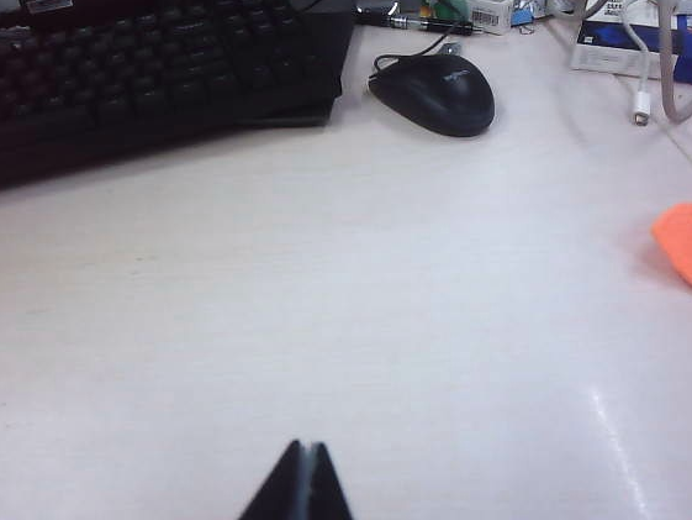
Please report the distance between the fingertips and the black mouse near (440, 93). -> 32.2 centimeters from the fingertips.
how far in front of the tool tip is the black keyboard near (64, 99), along the approach -> Estimated 29.5 centimeters.
What's the sideways correction so the jaws line up with the black keyboard near (64, 99)? -> 18.8 centimeters to the left or so.
